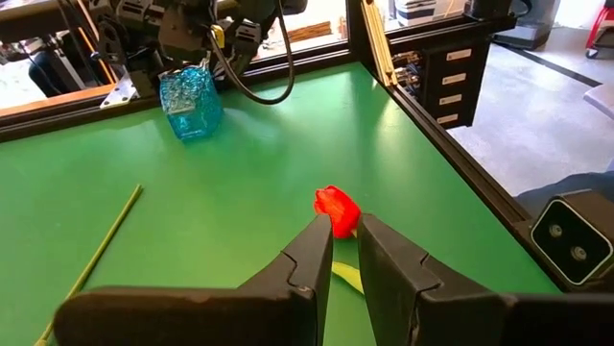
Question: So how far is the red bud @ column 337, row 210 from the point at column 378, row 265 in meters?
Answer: 0.173 m.

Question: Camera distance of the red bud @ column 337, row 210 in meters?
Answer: 0.252 m.

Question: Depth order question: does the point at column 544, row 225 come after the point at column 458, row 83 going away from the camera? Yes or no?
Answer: No.

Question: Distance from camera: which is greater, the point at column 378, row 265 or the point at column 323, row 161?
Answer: The point at column 323, row 161.

